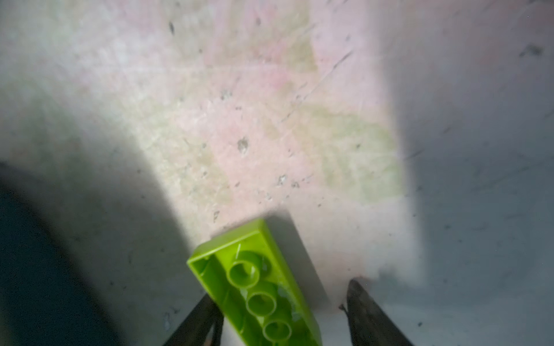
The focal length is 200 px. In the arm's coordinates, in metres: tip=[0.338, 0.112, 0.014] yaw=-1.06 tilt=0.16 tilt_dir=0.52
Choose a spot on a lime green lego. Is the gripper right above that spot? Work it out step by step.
Lime green lego: pixel (239, 267)
Going straight down, the gripper lands at: (279, 292)
Offset right in the image ≈ -0.016 m
Offset up in the image ≈ 0.019 m
Image right, in the arm's axes = (cos(yaw), sin(yaw)) = (cos(-1.06), sin(-1.06)) = (0.489, -0.872)
Image up, in the arm's axes = (-sin(yaw), cos(yaw)) = (0.872, 0.489)
Move = offset right × image right + offset up × image up = -0.016 × (0.489, -0.872) + 0.019 × (0.872, 0.489) = (0.009, 0.023) m
New position = tip + move = (0.338, 0.112) + (0.009, 0.023) = (0.347, 0.135) m
Distance to move = √(0.009² + 0.023²) = 0.025 m
Lined up (within 0.02 m)? 0.025 ≥ 0.02, so no
